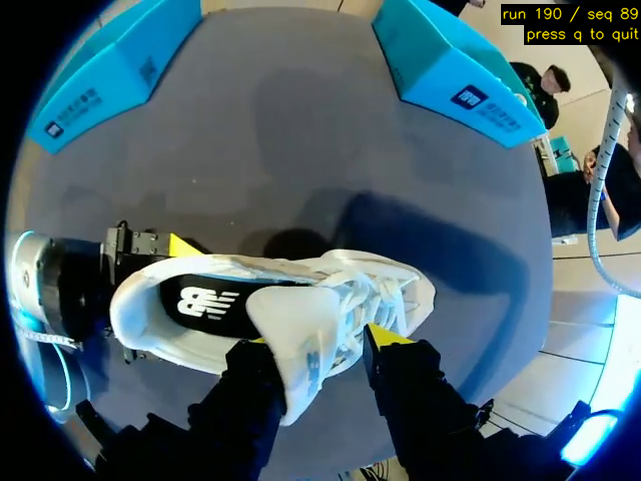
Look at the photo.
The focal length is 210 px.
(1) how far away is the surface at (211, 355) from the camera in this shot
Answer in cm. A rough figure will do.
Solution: 14 centimetres
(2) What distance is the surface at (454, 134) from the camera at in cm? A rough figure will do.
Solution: 30 centimetres
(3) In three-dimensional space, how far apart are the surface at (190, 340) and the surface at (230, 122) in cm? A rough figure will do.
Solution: 24 centimetres
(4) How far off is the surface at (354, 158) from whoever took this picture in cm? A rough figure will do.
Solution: 24 centimetres
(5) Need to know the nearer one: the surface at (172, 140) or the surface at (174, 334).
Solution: The surface at (174, 334)
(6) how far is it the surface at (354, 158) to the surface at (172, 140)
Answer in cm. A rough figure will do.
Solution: 24 centimetres
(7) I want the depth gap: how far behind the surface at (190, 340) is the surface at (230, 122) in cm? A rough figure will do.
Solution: 7 centimetres
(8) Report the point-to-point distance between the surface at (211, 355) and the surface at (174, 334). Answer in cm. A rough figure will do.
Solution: 4 centimetres
